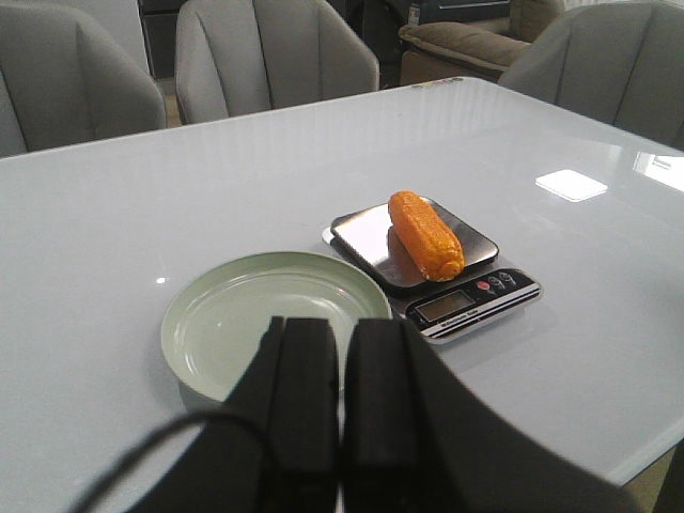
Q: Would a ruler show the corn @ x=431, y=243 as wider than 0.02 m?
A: Yes.
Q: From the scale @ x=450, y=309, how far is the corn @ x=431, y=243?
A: 0.063 m
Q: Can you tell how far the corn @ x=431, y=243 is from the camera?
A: Roughly 0.474 m from the viewpoint.
